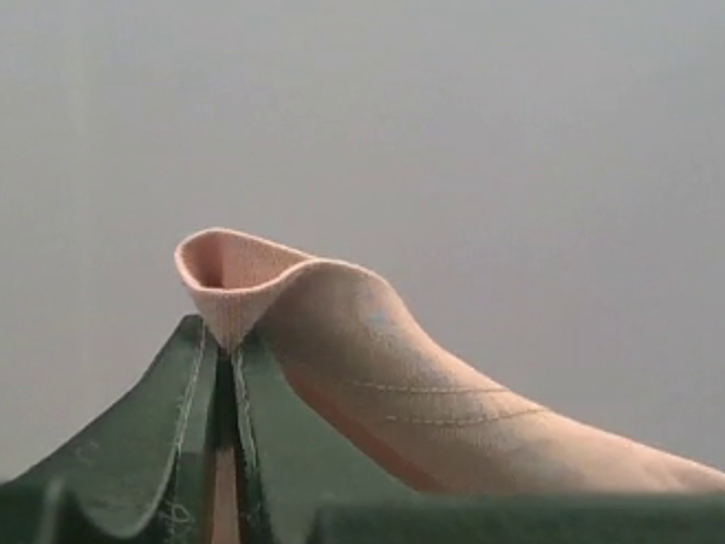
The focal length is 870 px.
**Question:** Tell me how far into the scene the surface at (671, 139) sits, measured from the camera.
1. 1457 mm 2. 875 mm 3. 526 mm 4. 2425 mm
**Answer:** 2

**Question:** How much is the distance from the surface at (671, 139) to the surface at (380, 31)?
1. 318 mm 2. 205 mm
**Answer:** 1

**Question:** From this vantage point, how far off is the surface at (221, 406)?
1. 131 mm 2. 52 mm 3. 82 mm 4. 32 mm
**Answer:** 1

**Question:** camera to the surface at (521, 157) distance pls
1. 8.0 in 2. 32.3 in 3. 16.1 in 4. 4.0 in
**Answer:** 2

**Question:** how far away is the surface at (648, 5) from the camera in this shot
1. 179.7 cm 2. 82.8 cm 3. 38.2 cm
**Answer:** 2

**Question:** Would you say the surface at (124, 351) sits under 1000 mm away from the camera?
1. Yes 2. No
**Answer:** 1

